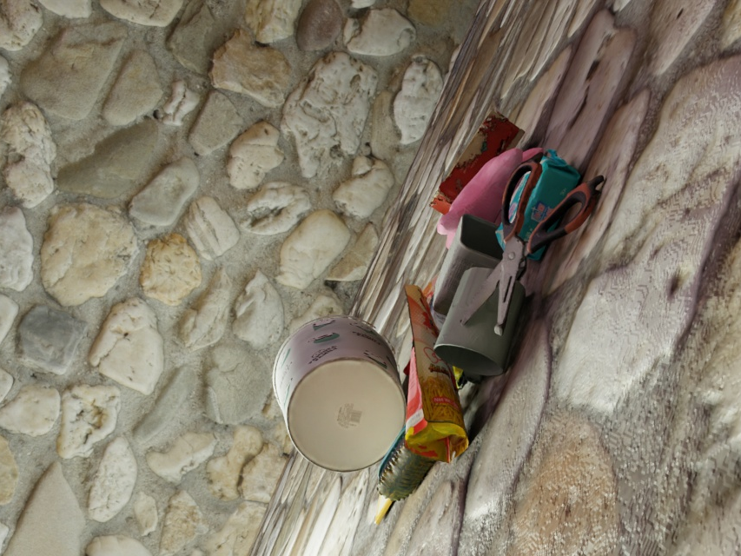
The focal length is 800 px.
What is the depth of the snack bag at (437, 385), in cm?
98.2
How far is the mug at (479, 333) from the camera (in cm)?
94.5
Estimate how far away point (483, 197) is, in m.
1.088
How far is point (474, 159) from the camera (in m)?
1.180
